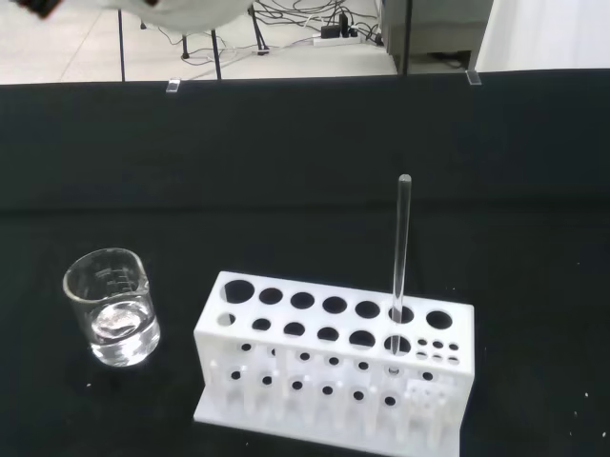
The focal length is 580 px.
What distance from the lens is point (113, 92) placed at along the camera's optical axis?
96.3cm

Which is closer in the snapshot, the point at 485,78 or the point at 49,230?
the point at 49,230

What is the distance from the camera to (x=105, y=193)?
2.510 ft

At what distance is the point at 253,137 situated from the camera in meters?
0.855

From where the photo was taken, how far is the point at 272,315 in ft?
1.616

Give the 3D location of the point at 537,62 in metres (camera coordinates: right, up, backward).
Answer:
(0.646, 0.473, -1.657)

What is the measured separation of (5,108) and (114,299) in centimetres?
58.1

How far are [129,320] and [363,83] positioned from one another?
23.56 inches

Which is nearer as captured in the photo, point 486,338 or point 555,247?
point 486,338

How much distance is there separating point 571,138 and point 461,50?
165.7 centimetres

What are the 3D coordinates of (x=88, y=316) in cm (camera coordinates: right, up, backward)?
(-19.2, -7.7, -51.4)

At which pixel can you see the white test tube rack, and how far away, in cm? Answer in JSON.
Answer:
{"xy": [335, 367], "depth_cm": 54.9}

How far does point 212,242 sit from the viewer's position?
0.693 m

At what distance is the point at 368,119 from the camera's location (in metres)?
0.885

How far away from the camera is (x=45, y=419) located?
1.724ft

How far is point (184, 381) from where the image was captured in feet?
1.810

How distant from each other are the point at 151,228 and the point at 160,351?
190 millimetres
